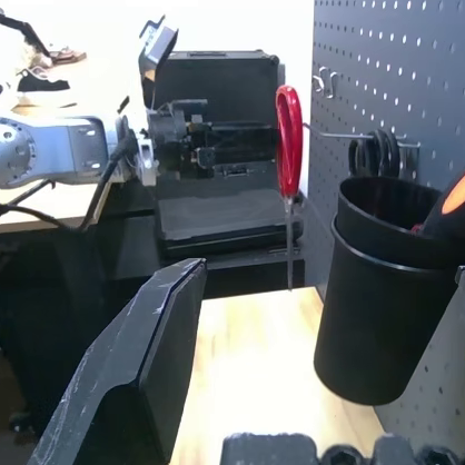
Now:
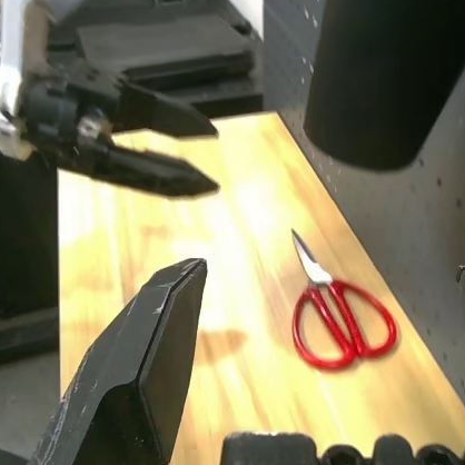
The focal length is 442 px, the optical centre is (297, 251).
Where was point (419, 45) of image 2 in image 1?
[389, 322]
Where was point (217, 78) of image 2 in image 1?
[268, 244]
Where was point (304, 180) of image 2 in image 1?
hidden
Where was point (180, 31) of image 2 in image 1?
[241, 204]
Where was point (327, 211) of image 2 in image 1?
hidden
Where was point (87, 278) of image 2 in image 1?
hidden
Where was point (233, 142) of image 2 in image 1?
[273, 314]
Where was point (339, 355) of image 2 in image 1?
out of view
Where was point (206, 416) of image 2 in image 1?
out of view
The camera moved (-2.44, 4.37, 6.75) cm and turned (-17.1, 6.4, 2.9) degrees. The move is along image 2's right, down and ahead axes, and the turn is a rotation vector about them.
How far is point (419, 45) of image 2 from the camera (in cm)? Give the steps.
Same point in image 1: (389, 322)
Lens distortion: small
With the camera's turn undone = (389, 322) rotated by (17.1, -6.4, -2.9) degrees = (338, 185)
Parallax in y = 185 - 45 = 140 px
Pixels from centre = 185 - 251 = -66 px
Depth = (focal length * move down - pixels from centre * move ahead) / parallax = (442 * 4.37 - (-66) * 6.75) / 140 = (1931.54 - (-445.5)) / 140 = 2377.04 / 140 = 17.0 cm
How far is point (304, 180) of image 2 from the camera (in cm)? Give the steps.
Same point in image 1: hidden, so can't triangulate
Depth by eye: about 52.6 cm
